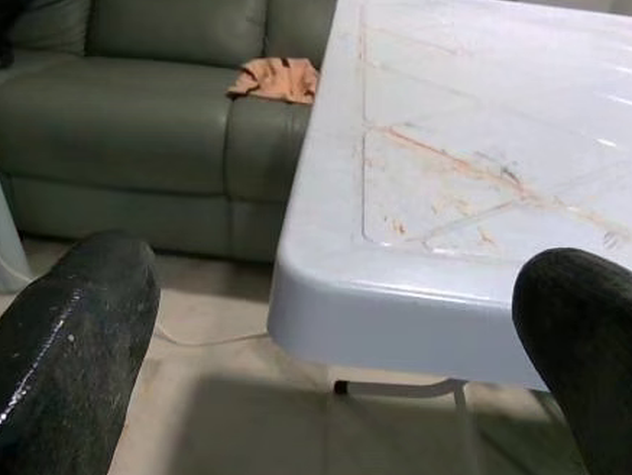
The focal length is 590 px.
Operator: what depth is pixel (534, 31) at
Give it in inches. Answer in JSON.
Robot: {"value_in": 28.1}
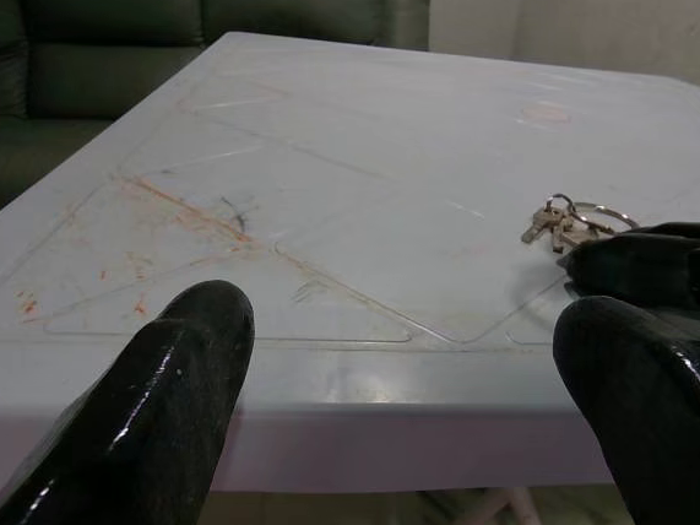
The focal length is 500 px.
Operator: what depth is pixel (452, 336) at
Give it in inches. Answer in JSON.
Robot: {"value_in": 7.6}
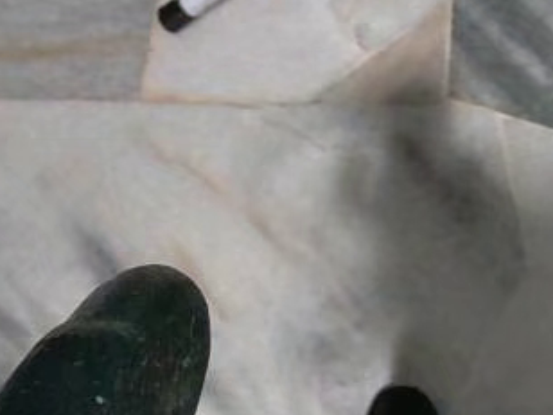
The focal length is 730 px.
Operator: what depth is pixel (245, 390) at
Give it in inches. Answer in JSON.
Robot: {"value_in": 25.6}
